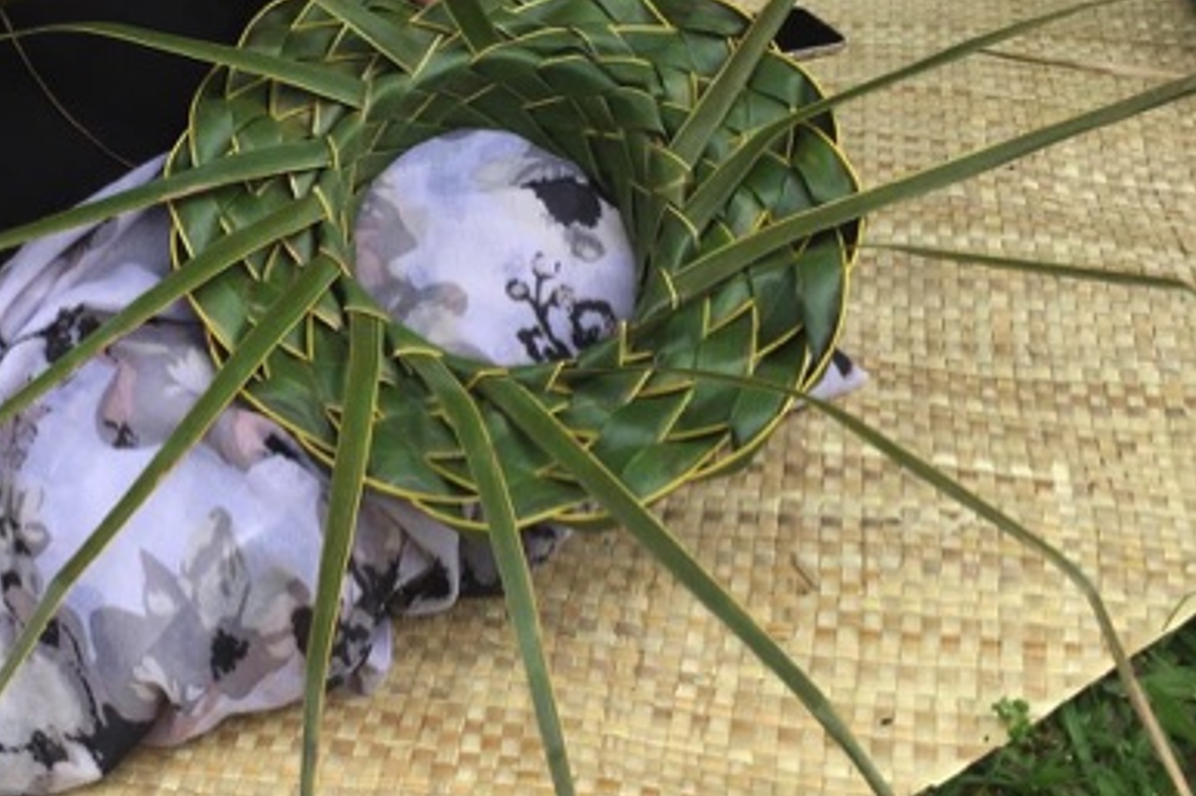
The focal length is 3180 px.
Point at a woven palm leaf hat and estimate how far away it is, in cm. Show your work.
Location: (587, 109)
Endpoints: (190, 128), (841, 289)
Size in pixels = √((841 - 190)² + (289 - 128)²) = 671 px
Physical size ≈ 36.0 cm
Distance = focal length × physical size / size in pixels = 3180 × 36.0 / 671 = 170.6 cm
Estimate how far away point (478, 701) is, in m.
1.769
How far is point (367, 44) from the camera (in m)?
1.735
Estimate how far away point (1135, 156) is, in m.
2.172
